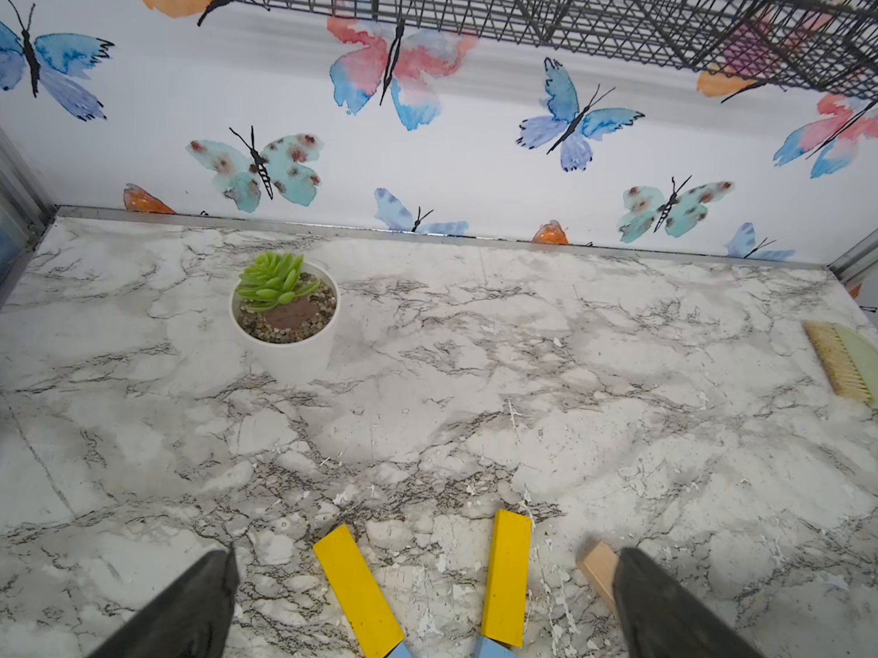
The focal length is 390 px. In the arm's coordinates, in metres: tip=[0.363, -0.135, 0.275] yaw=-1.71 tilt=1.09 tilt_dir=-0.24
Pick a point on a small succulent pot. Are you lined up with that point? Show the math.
Small succulent pot: pixel (288, 333)
Where the gripper would land if lowered vertically: (359, 612)
Gap right in the picture ≈ -0.077 m
Gap up in the picture ≈ 0.181 m
Picture right, in the arm's axes = (cos(yaw), sin(yaw)) = (cos(-1.71), sin(-1.71)) = (-0.139, -0.990)
Picture up, in the arm's axes = (-sin(yaw), cos(yaw)) = (0.990, -0.139)
Move = gap right * picture right + gap up * picture up = -0.077 * (-0.139, -0.990) + 0.181 * (0.990, -0.139) = (0.190, 0.051) m
Goal = tip + move = (0.363, -0.135) + (0.190, 0.051) = (0.553, -0.084) m
Length of the move = sqrt(0.190^2 + 0.051^2) = 0.197 m
Lined up (within 0.02 m)? 0.197 >= 0.02, so no
